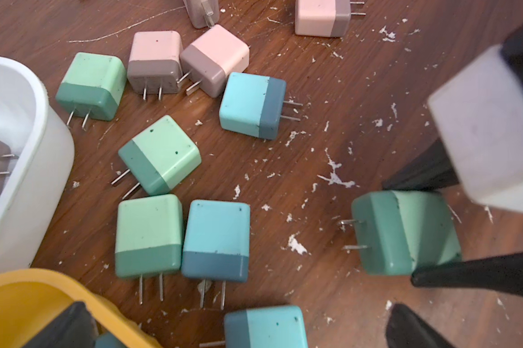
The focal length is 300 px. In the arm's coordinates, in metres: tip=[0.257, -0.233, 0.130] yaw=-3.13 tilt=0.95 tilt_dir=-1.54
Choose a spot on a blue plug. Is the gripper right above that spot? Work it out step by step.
Blue plug: at (266, 344)
Going straight down, the gripper lands at: (238, 308)
Gap right in the picture ≈ 0.016 m
Gap up in the picture ≈ -0.016 m
Picture right, in the arm's axes = (cos(yaw), sin(yaw)) = (cos(-3.13), sin(-3.13)) = (-1.000, -0.012)
Picture up, in the arm's axes = (-sin(yaw), cos(yaw)) = (0.012, -1.000)
Move = gap right × picture right + gap up × picture up = 0.016 × (-1.000, -0.012) + (-0.016) × (0.012, -1.000) = (-0.016, 0.016) m
Goal = tip + move = (0.257, -0.233) + (-0.016, 0.016) = (0.241, -0.217) m
Length of the move = √((-0.016)² + 0.016²) = 0.023 m
Lined up (within 0.02 m)? 0.023 ≥ 0.02, so no
